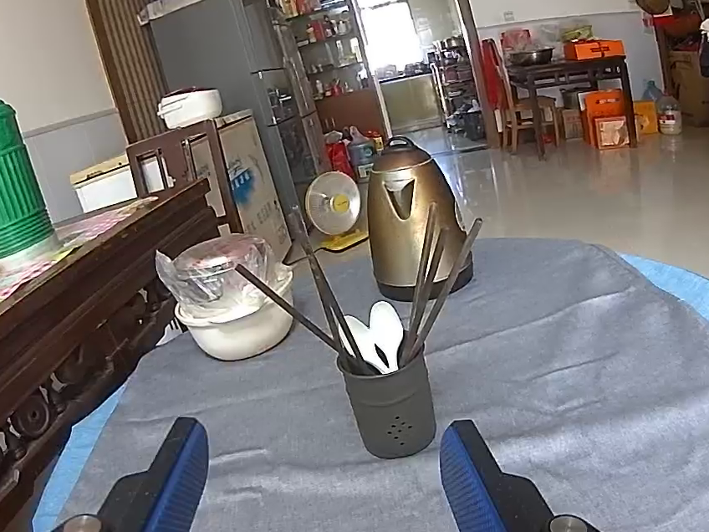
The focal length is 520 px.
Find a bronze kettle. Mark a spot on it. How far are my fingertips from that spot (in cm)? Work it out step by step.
Where the fingertips would meet: pixel (323, 433), depth ≈ 12.9 cm
Bronze kettle: pixel (405, 180), depth ≈ 69.2 cm
Forward = object depth − fingertip depth = 69.2 − 12.9 = 56.3 cm
Right of the fingertips ≈ 11.8 cm
Down from the fingertips ≈ -19.1 cm
Straight-line distance = √(forward² + right² + down²) = √(56.3² + 11.8² + (-19.1)²) = 60.6 cm
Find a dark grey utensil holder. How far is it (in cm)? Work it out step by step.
Position in the image: (392, 406)
Opposite edges: (352, 412), (432, 398)
Size in pixels = √((432 − 352)² + (412 − 398)²) = 81 px
Actual size ≈ 7.3 cm
Depth = focal length × actual size / size in pixels = 520 × 7.3 / 81 = 46.9 cm
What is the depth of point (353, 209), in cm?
283.2
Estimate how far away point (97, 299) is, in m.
0.750
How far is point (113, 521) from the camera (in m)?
0.083
